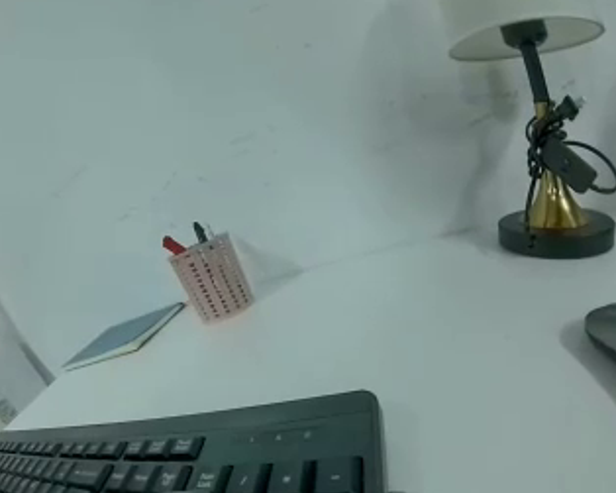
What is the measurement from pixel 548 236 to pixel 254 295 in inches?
14.44

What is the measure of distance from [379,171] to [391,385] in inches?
12.31

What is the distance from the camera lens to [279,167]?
42.8 centimetres

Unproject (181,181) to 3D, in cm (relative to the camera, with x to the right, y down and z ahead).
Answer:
(-19.2, -10.7, 45.3)

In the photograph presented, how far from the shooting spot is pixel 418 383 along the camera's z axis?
15.4 cm

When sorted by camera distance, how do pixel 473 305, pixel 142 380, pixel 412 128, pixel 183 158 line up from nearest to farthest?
pixel 473 305
pixel 142 380
pixel 412 128
pixel 183 158

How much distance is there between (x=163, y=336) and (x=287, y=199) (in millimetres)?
267

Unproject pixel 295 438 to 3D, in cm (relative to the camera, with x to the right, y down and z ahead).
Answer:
(-0.5, 8.3, 11.0)

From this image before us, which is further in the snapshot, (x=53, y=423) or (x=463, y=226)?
(x=463, y=226)

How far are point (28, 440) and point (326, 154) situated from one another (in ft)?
1.450

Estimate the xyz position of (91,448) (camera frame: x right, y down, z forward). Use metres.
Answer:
(-0.124, 0.104, 0.114)

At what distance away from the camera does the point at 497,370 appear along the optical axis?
0.472ft

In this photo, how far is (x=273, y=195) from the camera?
438 millimetres

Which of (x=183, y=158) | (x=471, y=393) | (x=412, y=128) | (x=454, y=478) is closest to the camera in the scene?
(x=454, y=478)

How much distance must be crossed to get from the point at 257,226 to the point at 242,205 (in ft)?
0.129

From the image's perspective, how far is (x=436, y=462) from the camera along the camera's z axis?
0.101 metres

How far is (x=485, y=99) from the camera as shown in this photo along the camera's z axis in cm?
36.5

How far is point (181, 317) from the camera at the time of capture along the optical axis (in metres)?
0.449

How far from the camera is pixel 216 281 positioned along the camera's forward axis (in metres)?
0.365

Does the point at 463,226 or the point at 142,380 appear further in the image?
the point at 463,226

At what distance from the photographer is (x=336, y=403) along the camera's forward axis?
0.125 m

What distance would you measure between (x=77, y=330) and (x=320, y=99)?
2.275 feet
